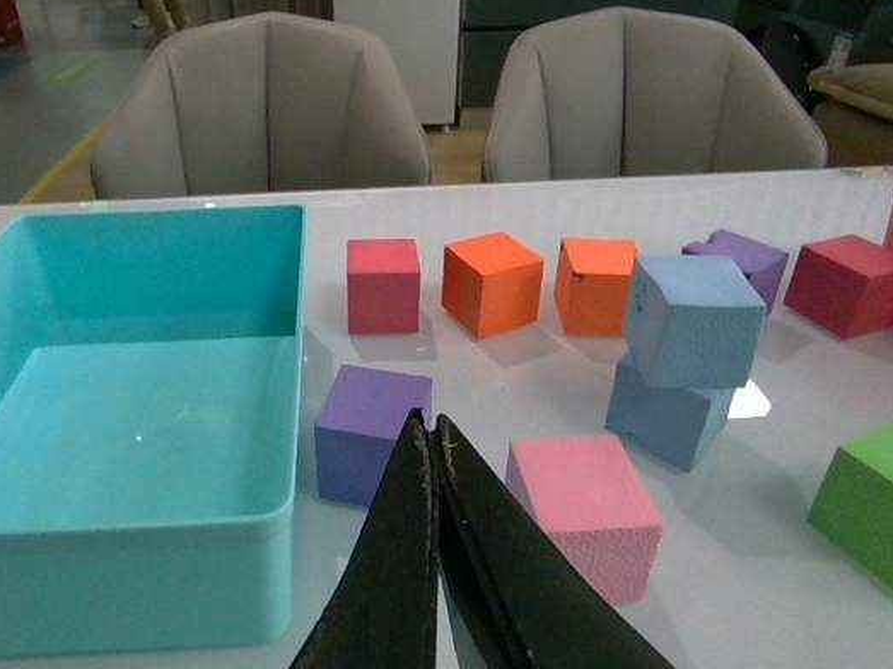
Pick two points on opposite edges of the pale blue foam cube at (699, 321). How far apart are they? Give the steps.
Actual size ≈ 7.9 cm
Edge pixels: (625, 319), (760, 323)
Size in the image = √((760 - 625)² + (323 - 319)²) = 135 px
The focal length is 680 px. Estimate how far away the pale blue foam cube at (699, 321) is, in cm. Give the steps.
Depth = focal length × actual size / size in the image = 680 × 7.9 / 135 = 39.8 cm
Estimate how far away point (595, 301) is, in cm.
54.0
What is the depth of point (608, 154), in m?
1.041
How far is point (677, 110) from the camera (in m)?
1.009
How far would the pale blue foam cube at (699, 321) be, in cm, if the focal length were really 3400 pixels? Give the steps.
Depth = focal length × actual size / size in the image = 3400 × 7.9 / 135 = 199.0 cm
